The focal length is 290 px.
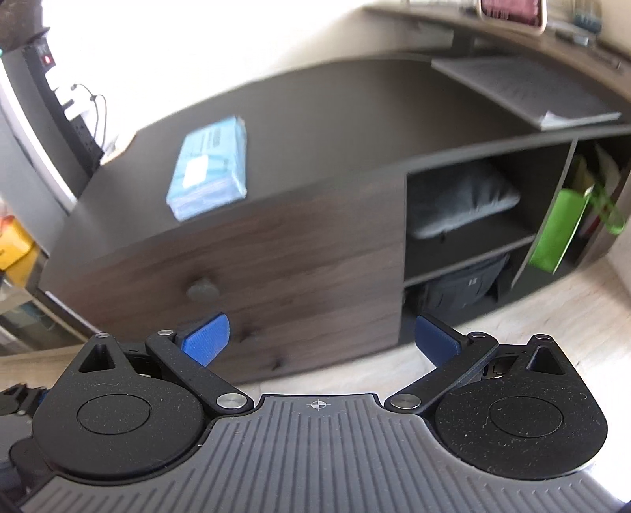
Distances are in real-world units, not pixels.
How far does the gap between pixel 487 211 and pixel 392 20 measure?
52.9 cm

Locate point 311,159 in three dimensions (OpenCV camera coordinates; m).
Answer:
(-0.011, -0.114, 0.339)

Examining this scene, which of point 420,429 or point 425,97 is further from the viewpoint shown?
point 425,97

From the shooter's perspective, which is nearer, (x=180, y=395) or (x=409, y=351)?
(x=180, y=395)

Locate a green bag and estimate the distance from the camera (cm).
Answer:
(559,233), 62.6 cm

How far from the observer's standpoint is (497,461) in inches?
1.43

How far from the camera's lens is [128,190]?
1.405 ft

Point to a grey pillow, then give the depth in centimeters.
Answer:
[457, 205], 53.1 centimeters

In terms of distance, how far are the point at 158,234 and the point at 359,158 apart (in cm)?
25.9

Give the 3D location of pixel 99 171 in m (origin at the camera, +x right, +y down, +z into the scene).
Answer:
(-0.544, -0.205, 0.550)

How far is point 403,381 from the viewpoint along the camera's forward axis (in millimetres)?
695

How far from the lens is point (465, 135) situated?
32.0 centimetres

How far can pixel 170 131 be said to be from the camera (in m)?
0.554

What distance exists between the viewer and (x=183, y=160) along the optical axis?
0.354 m

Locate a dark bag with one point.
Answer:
(465, 284)

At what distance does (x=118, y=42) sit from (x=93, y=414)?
84.1cm

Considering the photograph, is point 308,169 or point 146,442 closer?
point 146,442

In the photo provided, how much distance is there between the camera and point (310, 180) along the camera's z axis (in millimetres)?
312

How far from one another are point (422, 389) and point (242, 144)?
1.276 feet

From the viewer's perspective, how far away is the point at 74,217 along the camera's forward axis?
44.6 centimetres
